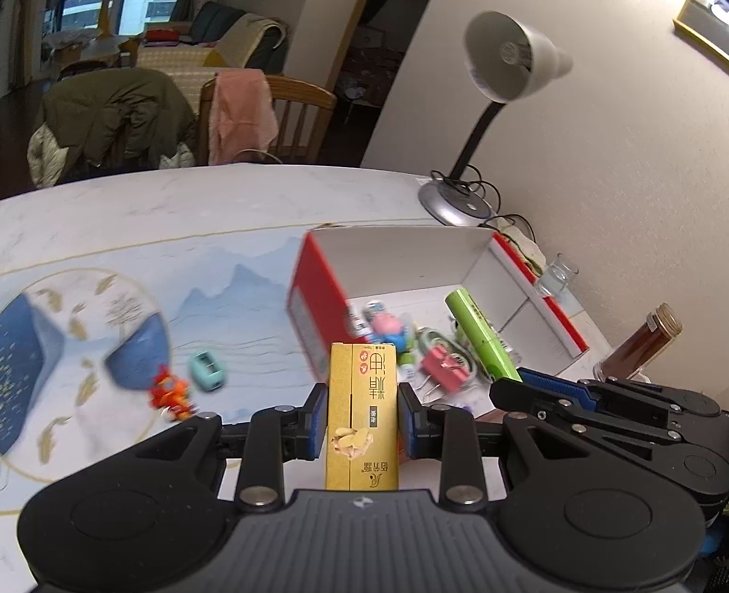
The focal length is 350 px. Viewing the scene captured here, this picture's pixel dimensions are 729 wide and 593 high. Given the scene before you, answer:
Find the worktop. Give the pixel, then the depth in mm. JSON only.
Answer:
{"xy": [186, 214], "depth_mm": 446}

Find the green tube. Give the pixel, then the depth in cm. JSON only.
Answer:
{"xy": [483, 340], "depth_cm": 20.0}

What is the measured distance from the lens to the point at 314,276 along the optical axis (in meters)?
0.319

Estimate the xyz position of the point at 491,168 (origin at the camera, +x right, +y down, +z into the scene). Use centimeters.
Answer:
(34.0, -34.6, 86.3)

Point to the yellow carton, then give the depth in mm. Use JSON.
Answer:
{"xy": [362, 412], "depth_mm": 137}

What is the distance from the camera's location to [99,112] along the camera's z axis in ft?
2.540

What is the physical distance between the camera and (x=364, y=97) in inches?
120.72

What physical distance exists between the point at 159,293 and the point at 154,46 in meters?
2.743

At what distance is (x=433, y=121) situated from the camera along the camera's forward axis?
0.992m

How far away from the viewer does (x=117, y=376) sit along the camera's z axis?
0.269 meters

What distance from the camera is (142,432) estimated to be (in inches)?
9.73

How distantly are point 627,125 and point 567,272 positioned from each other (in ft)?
1.249

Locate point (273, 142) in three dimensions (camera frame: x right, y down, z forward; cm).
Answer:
(-31.9, -54.6, 113.9)

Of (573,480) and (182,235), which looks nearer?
(573,480)

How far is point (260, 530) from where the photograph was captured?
49 mm

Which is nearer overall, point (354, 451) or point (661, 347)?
point (354, 451)

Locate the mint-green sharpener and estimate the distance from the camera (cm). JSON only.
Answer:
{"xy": [206, 372], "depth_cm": 29.2}

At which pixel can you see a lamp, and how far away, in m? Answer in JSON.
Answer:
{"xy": [506, 59], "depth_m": 0.407}

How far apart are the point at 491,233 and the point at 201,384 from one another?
41.0 cm

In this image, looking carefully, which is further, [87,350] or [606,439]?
[87,350]

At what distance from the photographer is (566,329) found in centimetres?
38.6

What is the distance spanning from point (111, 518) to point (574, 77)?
958 mm

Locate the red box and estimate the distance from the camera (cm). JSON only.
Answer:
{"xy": [318, 300], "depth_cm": 32.1}
